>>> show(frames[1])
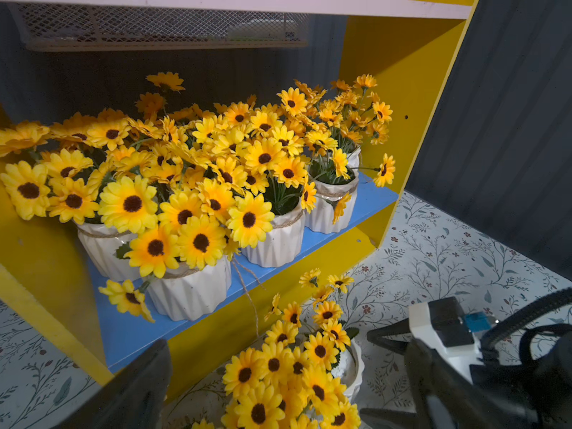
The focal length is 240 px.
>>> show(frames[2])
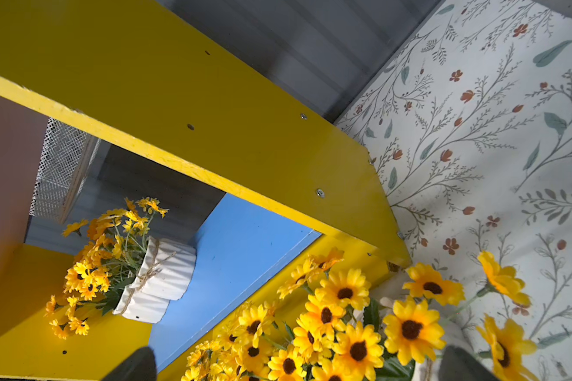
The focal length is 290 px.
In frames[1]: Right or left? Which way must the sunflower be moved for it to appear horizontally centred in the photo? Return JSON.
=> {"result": "right"}
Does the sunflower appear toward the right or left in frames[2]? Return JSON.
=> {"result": "right"}
